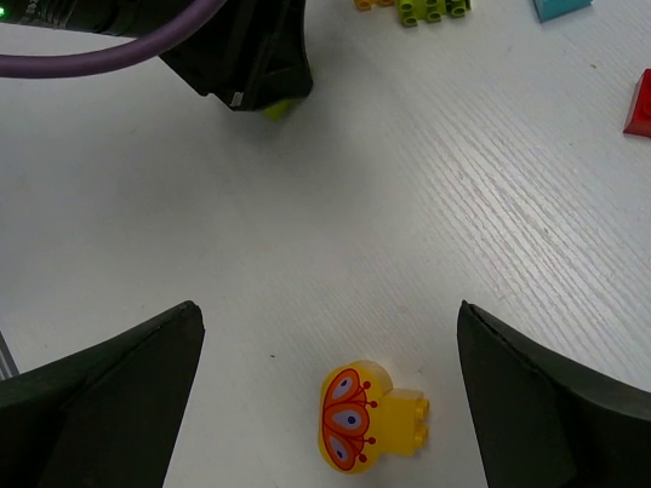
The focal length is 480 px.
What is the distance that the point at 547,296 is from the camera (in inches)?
10.94

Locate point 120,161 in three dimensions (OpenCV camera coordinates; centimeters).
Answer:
(-16.9, -6.8, 40.2)

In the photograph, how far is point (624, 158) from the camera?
0.273 m

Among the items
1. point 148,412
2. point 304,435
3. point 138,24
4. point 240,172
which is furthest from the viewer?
point 240,172

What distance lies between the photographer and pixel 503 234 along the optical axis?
0.291 meters

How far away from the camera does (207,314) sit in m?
0.355

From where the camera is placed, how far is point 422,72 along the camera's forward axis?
0.323 m

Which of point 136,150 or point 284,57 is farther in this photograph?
point 136,150

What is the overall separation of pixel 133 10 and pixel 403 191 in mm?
184

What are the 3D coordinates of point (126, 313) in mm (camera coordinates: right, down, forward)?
(-156, 55, 380)

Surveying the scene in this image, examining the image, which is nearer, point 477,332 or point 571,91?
point 477,332

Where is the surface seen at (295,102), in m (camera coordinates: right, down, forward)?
(-0.022, -0.104, 0.353)

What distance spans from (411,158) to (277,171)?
0.099 meters

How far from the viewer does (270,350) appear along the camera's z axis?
13.15 inches

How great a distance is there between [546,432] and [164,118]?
37.9cm

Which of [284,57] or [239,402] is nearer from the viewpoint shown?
[284,57]

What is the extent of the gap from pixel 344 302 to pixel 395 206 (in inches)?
2.87

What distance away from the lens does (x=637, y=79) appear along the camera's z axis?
0.277 meters

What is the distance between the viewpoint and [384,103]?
329mm

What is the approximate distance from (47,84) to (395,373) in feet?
1.306

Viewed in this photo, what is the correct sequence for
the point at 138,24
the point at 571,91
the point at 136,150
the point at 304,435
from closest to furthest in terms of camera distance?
the point at 138,24
the point at 571,91
the point at 304,435
the point at 136,150

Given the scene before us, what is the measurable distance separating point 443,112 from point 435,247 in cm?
9.1

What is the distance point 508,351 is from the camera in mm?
101
